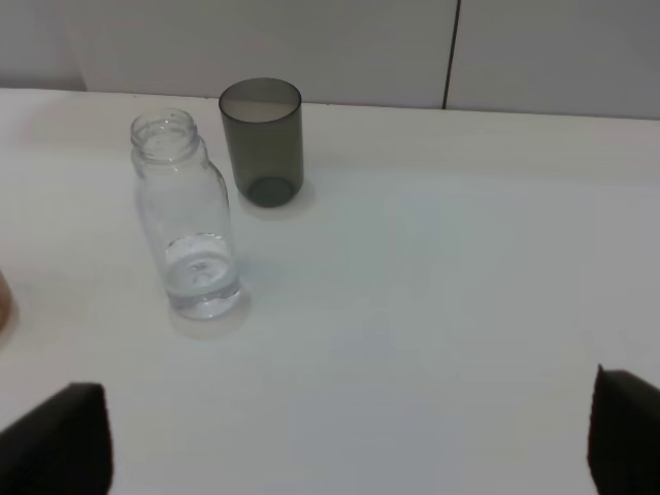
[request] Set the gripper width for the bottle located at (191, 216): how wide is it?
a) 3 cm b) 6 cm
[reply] b
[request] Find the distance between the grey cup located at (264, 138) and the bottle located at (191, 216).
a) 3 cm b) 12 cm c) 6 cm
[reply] b
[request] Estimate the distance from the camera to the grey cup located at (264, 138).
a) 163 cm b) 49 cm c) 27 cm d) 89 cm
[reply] b
